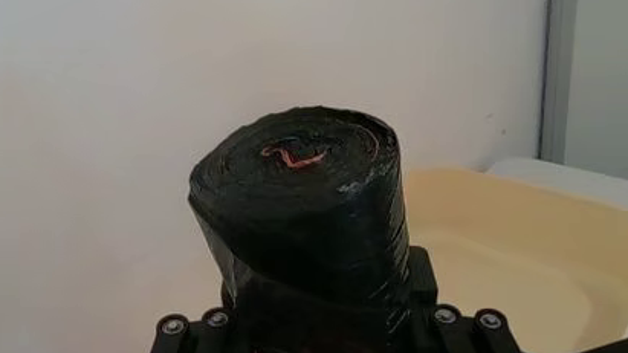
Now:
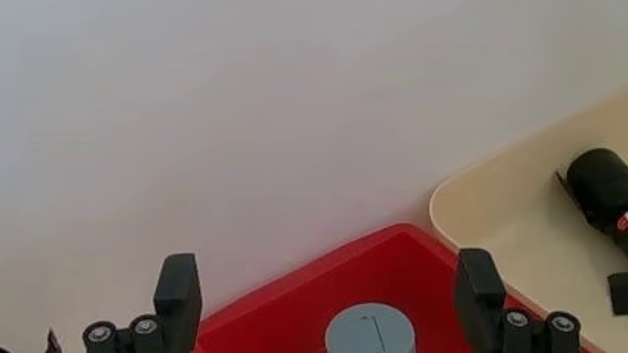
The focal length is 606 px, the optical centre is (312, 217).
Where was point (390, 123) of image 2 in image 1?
[118, 300]
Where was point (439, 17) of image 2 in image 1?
[148, 190]
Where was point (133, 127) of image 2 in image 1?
out of view
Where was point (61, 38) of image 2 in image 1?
out of view
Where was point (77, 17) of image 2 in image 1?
out of view
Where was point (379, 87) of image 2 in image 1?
[96, 271]
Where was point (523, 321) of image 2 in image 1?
on the gripper
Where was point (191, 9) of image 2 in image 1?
out of view
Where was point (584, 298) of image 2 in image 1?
out of view
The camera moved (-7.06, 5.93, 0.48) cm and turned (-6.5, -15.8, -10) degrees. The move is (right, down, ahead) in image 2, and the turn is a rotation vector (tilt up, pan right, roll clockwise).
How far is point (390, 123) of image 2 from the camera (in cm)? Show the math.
In image 1: (118, 300)
Lens distortion: small
Corrected for the turn = (118, 300) rotated by (6.5, 15.8, 10) degrees = (287, 210)
Disparity in x = 287 − 390 = -103 px
Pixels from centre = 287 − 312 = -25 px
Depth = (focal length × move right − pixels from centre × move ahead) ÷ disparity = (606 × (-7.06) − (-25) × 0.48) ÷ (-103) = (-4278.36 − (-12)) ÷ (-103) = -4266.36 ÷ (-103) = 41.4 cm
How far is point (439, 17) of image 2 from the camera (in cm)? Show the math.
In image 1: (148, 190)
Lens distortion: small
Corrected for the turn = (148, 190) rotated by (6.5, 15.8, 10) degrees = (330, 109)
Disparity in x = 330 − 439 = -109 px
Pixels from centre = 330 − 312 = 18 px
Depth = (focal length × move right − pixels from centre × move ahead) ÷ disparity = (606 × (-7.06) − 18 × 0.48) ÷ (-109) = (-4278.36 − 8.64) ÷ (-109) = -4287 ÷ (-109) = 39.3 cm
